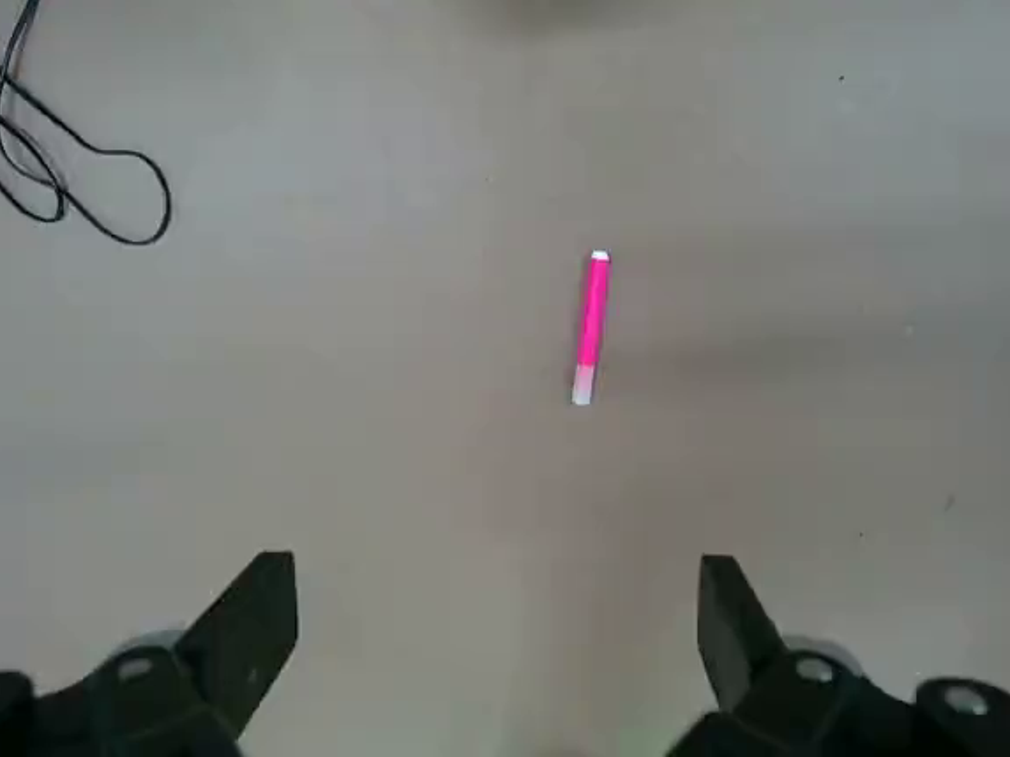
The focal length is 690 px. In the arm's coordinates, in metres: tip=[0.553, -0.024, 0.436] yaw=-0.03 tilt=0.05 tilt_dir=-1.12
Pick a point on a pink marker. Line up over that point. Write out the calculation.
Pink marker: pixel (599, 262)
Going straight down, the gripper lands at: (524, 314)
Offset right in the image ≈ 0.063 m
Offset up in the image ≈ 0.045 m
Image right, in the arm's axes = (cos(yaw), sin(yaw)) = (cos(-0.03), sin(-0.03)) = (1.000, -0.030)
Image up, in the arm's axes = (-sin(yaw), cos(yaw)) = (0.030, 1.000)
Move = offset right × image right + offset up × image up = 0.063 × (1.000, -0.030) + 0.045 × (0.030, 1.000) = (0.064, 0.043) m
New position = tip + move = (0.553, -0.024) + (0.064, 0.043) = (0.617, 0.019) m
Length of the move = √(0.064² + 0.043²) = 0.077 m
Lined up already (within 0.02 m)? 0.077 ≥ 0.02, so no
